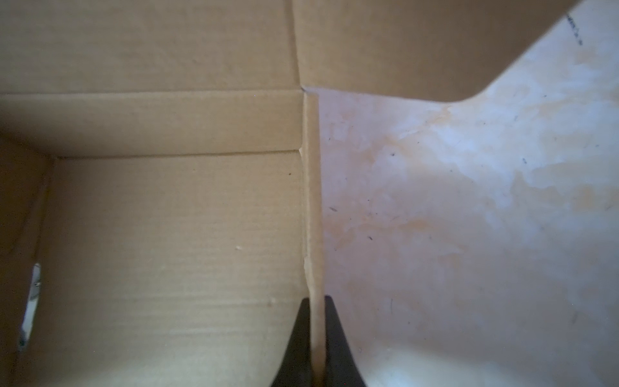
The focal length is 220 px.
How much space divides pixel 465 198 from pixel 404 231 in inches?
1.57

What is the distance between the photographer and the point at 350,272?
0.149 meters

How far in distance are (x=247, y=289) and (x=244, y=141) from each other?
72 millimetres

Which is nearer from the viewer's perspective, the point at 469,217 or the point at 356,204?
the point at 469,217

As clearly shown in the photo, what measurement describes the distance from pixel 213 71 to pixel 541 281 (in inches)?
6.67

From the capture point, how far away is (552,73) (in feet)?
0.421

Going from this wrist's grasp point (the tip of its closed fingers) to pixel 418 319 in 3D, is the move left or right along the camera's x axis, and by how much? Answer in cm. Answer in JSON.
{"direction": "right", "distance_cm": 6.2}

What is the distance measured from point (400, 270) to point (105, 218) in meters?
0.176

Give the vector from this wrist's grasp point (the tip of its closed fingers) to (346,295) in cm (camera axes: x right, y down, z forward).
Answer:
(2.3, 1.7, 5.2)

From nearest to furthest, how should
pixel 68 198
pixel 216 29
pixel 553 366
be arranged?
pixel 216 29
pixel 553 366
pixel 68 198

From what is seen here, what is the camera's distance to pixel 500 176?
126 mm

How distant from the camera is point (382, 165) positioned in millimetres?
159

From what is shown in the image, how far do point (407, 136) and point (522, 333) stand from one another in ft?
0.391

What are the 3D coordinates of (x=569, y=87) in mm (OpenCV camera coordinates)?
(146, -54, 123)

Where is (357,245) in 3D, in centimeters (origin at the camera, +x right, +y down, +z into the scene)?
(3.0, 3.7, 15.2)

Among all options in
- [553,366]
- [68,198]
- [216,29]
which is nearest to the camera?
[216,29]

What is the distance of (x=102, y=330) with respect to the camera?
112mm

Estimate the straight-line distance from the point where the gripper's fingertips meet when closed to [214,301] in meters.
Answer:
0.053

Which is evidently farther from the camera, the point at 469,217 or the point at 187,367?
the point at 469,217

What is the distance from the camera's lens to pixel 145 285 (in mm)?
115

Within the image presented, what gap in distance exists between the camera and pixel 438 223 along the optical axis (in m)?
0.134

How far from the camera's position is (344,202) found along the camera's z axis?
6.48 inches

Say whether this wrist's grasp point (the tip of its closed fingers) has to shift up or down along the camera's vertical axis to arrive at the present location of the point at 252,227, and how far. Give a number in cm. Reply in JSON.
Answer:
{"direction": "up", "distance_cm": 3.1}

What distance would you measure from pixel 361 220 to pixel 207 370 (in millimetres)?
117

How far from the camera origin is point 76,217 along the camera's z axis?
0.402ft

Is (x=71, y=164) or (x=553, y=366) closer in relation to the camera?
(x=553, y=366)

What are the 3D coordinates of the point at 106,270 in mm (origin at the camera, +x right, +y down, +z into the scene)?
(-112, 42, 117)
